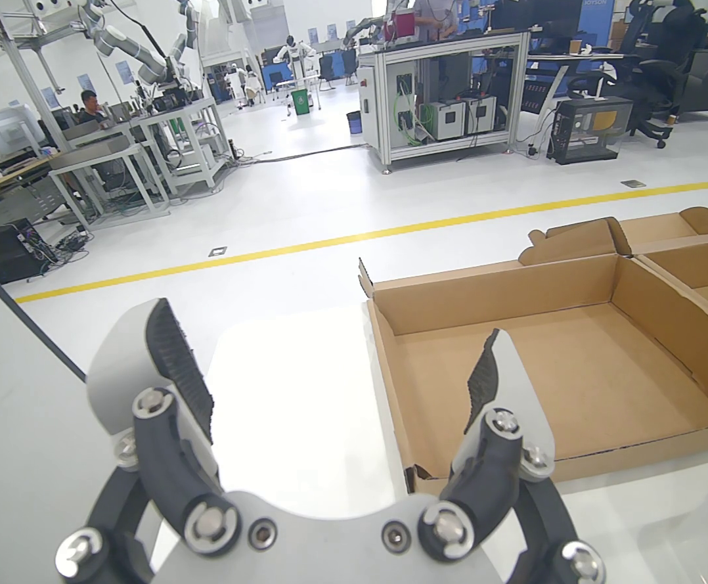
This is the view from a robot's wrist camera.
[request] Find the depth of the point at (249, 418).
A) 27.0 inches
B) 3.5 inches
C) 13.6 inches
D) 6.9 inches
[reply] C
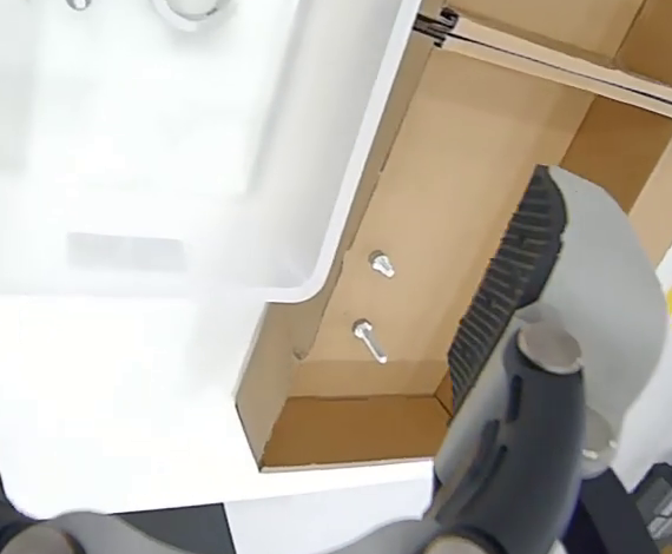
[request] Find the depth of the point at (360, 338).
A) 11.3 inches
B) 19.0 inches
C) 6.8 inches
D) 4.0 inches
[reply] B
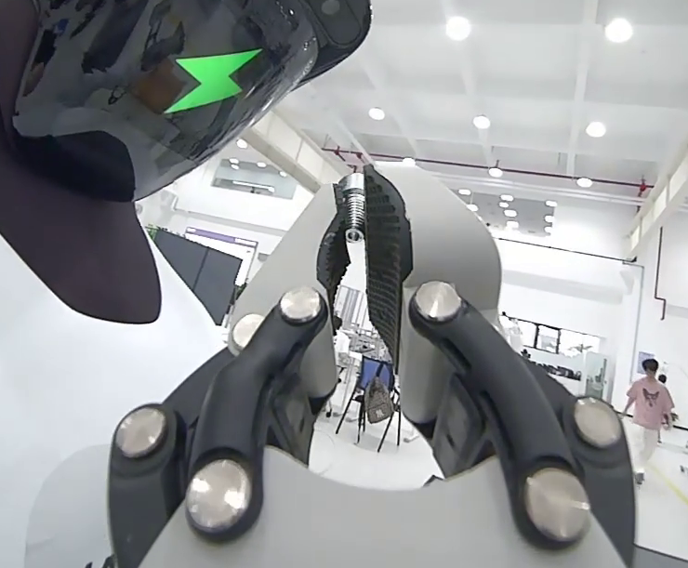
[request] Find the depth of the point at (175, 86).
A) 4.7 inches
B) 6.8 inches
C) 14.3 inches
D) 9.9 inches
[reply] D
